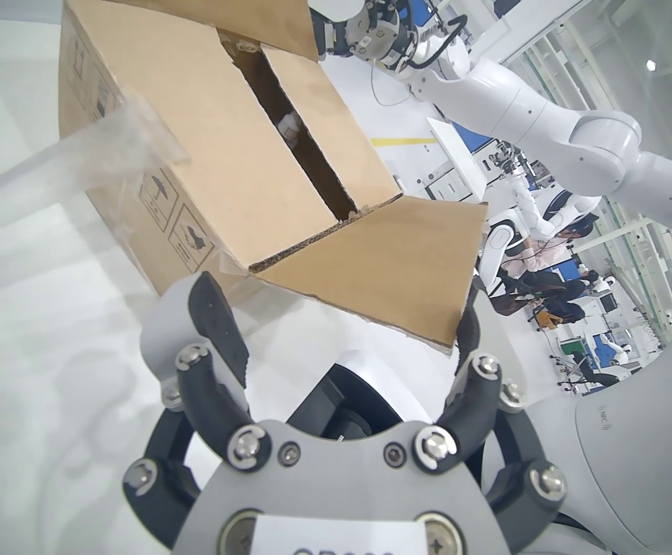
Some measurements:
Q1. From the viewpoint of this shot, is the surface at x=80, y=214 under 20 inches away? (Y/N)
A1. Y

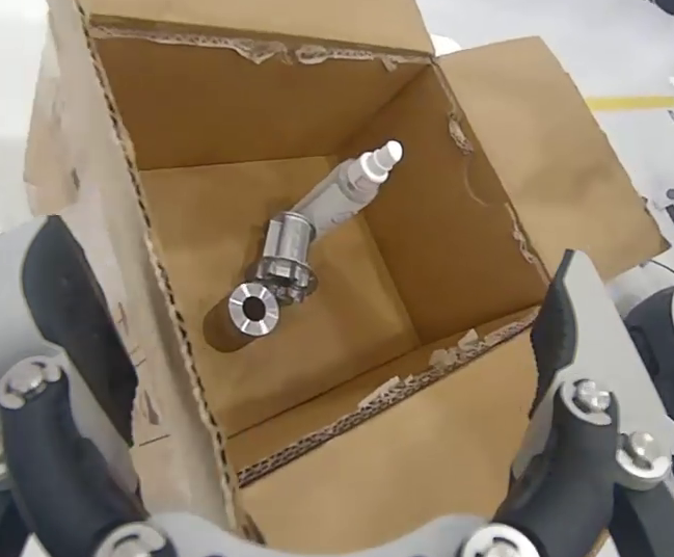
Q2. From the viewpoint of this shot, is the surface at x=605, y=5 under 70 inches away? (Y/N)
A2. N

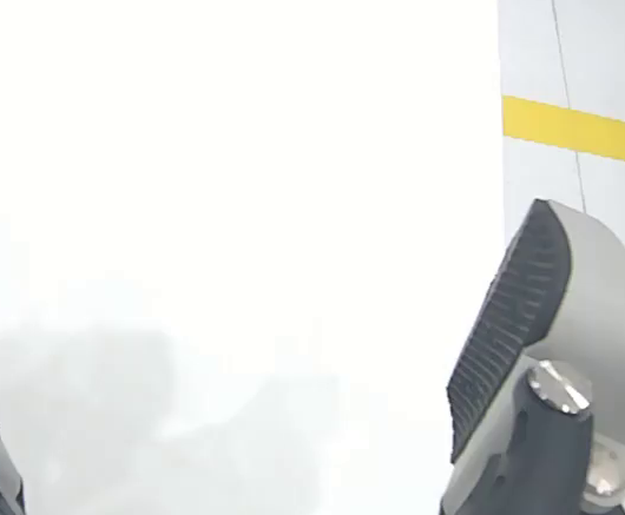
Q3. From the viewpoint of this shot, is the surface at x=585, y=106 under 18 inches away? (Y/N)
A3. N

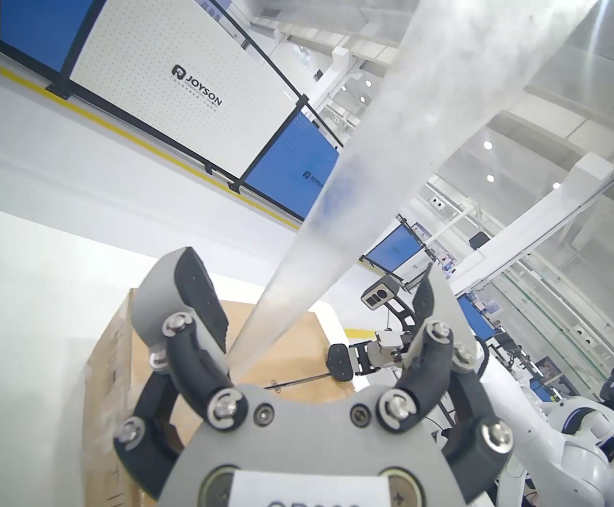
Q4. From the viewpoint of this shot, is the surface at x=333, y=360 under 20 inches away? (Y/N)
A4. Y

